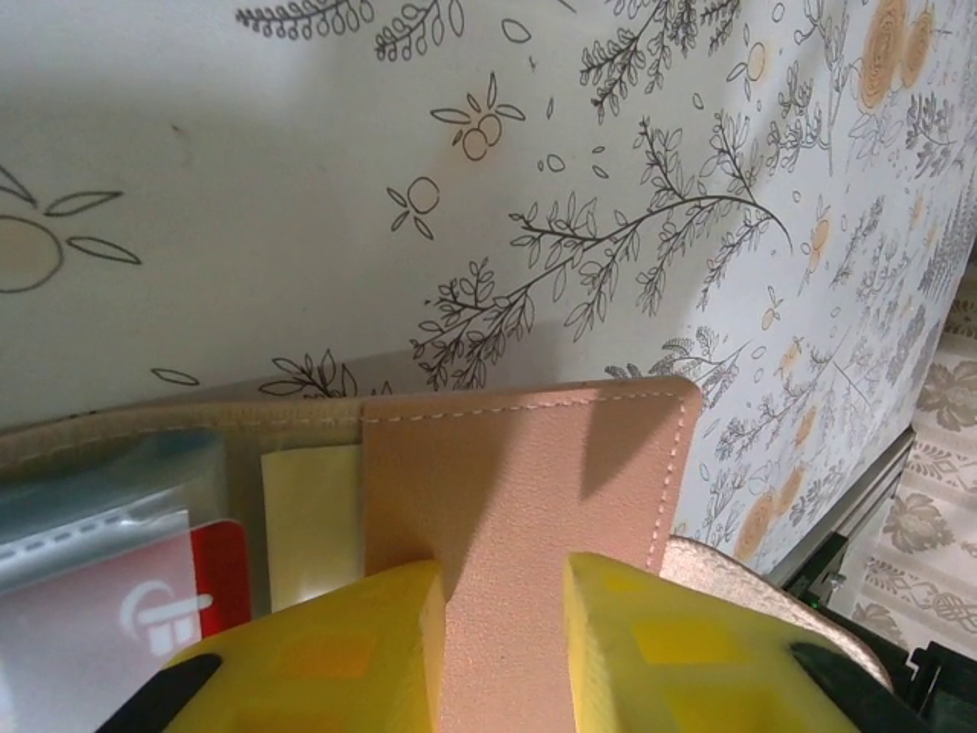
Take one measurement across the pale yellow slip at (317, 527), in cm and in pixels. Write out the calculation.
True size ~ 1.3 cm
Edge pixels: (265, 531), (361, 524)
Size in the image = sqrt((361 - 265)**2 + (531 - 524)**2) = 96 px
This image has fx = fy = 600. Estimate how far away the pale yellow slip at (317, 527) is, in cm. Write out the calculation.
Distance = focal length * true size / size in the image = 600 * 1.3 / 96 = 8.1 cm
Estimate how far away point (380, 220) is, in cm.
8.8
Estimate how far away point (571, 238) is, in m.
0.120
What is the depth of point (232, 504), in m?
0.077
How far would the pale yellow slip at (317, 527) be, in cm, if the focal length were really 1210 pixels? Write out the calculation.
Distance = focal length * true size / size in the image = 1210 * 1.3 / 96 = 16.4 cm
